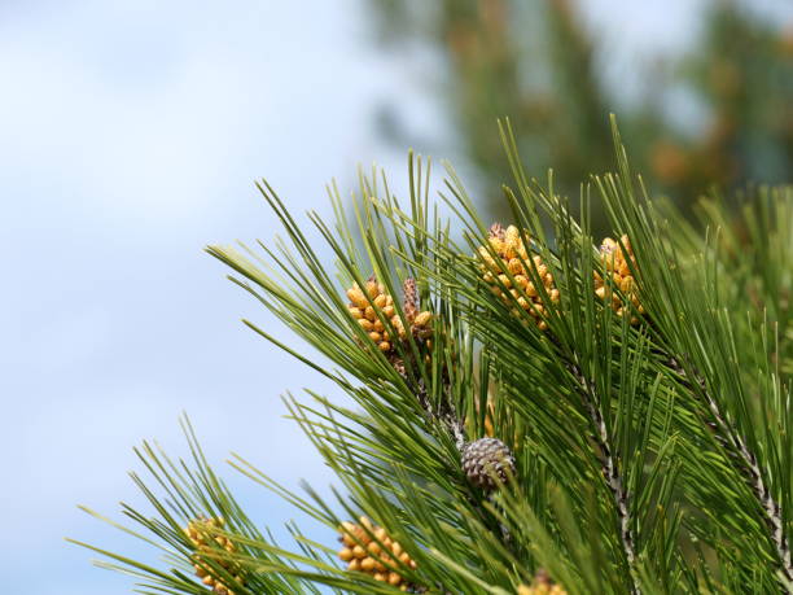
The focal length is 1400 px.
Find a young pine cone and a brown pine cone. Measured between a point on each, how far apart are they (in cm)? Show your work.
Young pine cone: at (518, 271), depth: about 55.3 cm
Brown pine cone: at (487, 463), depth: about 50.2 cm
Gap across the image: about 7.1 cm
Depth gap = 55.3 - 50.2 = 5.1 cm
Total distance = sqrt(gap across the image^2 + depth gap^2) = sqrt(7.1^2 + 5.1^2) = 8.7 cm
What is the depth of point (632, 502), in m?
0.536
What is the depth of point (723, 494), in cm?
57.3
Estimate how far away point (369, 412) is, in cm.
55.6
